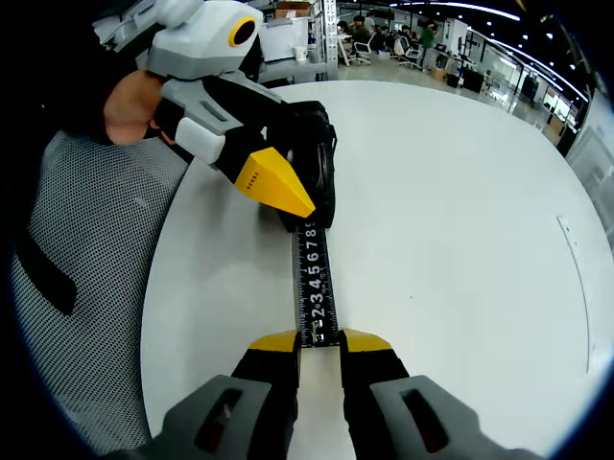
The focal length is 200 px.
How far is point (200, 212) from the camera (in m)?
0.19
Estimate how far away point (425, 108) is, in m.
0.29
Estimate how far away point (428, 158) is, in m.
0.21
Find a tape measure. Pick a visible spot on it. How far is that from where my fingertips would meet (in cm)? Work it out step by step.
Where the fingertips would meet: at (320, 328), depth: about 12.5 cm
Tape measure: at (317, 315), depth: about 11.9 cm
Forward = object depth - fingertip depth = 11.9 - 12.5 = -0.6 cm
Right of the fingertips: about -0.2 cm
Down from the fingertips: about -1.2 cm
Distance = sqrt(forward^2 + right^2 + down^2) = sqrt((-0.6)^2 + (-0.2)^2 + (-1.2)^2) = 1.4 cm
